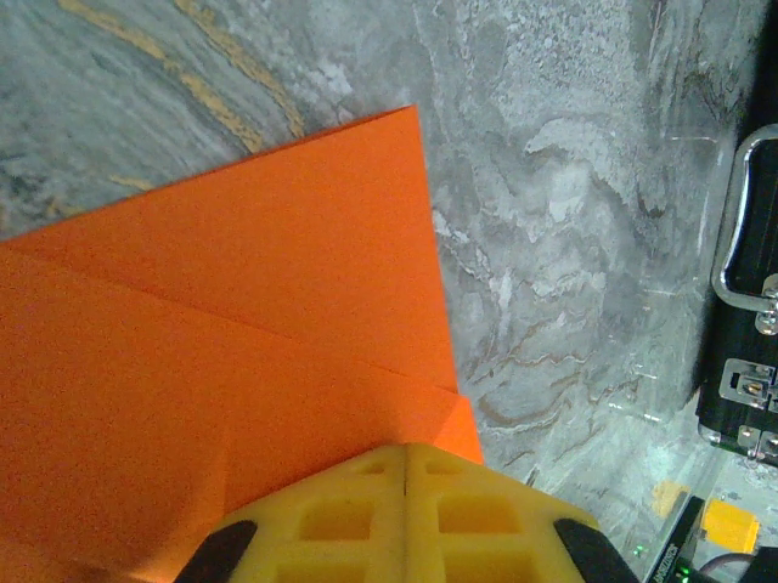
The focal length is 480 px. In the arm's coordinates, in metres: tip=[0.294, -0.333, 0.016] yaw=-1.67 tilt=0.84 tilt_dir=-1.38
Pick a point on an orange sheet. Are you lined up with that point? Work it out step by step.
Orange sheet: pixel (216, 334)
Where the gripper would land if it went straight down: (390, 465)
Offset right in the picture ≈ -0.034 m
Offset up in the picture ≈ 0.037 m
Picture right, in the arm's axes = (cos(yaw), sin(yaw)) = (cos(-1.67), sin(-1.67)) = (-0.099, -0.995)
Picture up, in the arm's axes = (-sin(yaw), cos(yaw)) = (0.995, -0.099)
Move = offset right × picture right + offset up × picture up = -0.034 × (-0.099, -0.995) + 0.037 × (0.995, -0.099) = (0.040, 0.030) m
New position = tip + move = (0.294, -0.333) + (0.040, 0.030) = (0.334, -0.303) m
Distance to move = √(0.040² + 0.030²) = 0.050 m
Lined up (within 0.02 m)? 0.050 ≥ 0.02, so no
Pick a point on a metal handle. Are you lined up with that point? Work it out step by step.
Metal handle: pixel (736, 205)
Where the gripper would land if it went straight down: (390, 465)
Offset right in the picture ≈ 0.280 m
Offset up in the picture ≈ 0.040 m
Picture right, in the arm's axes = (cos(yaw), sin(yaw)) = (cos(-1.67), sin(-1.67)) = (-0.099, -0.995)
Picture up, in the arm's axes = (-sin(yaw), cos(yaw)) = (0.995, -0.099)
Move = offset right × picture right + offset up × picture up = 0.280 × (-0.099, -0.995) + 0.040 × (0.995, -0.099) = (0.012, -0.283) m
New position = tip + move = (0.294, -0.333) + (0.012, -0.283) = (0.306, -0.616) m
Distance to move = √(0.012² + (-0.283)²) = 0.283 m
Lined up (within 0.02 m)? 0.283 ≥ 0.02, so no
